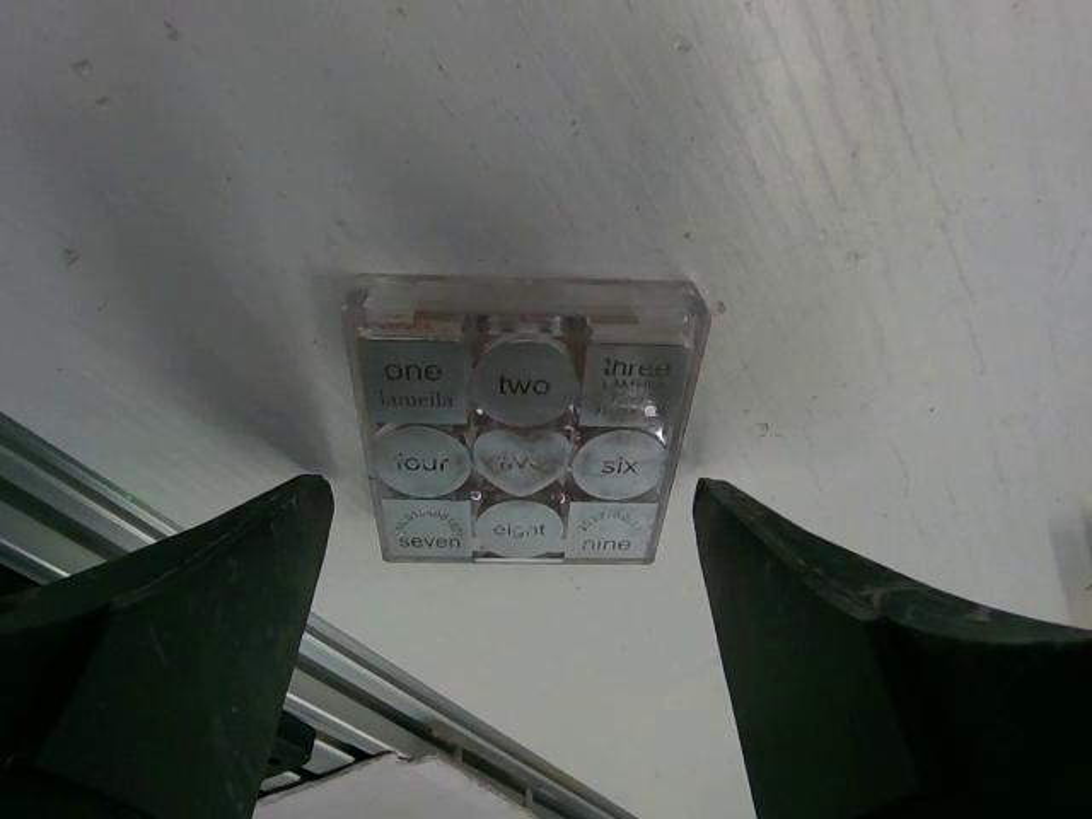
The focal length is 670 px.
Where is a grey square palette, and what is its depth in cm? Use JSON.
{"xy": [521, 418], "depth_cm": 13.2}
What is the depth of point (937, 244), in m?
0.122
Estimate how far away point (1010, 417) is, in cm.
14.8
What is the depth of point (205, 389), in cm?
14.1
